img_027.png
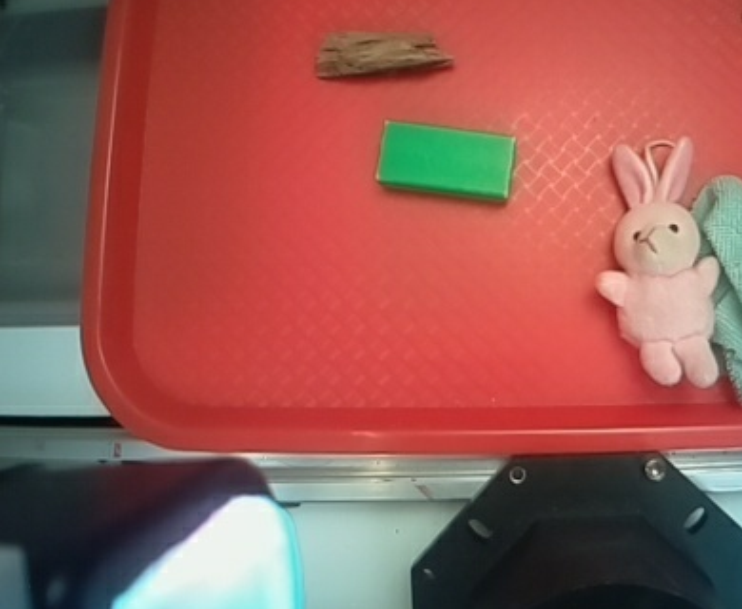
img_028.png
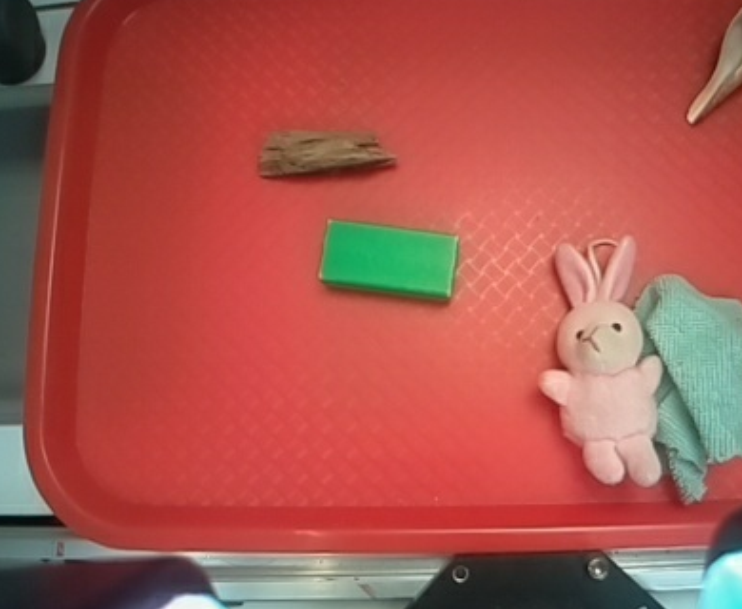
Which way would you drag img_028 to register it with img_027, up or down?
up
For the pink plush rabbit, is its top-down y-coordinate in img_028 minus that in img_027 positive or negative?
positive
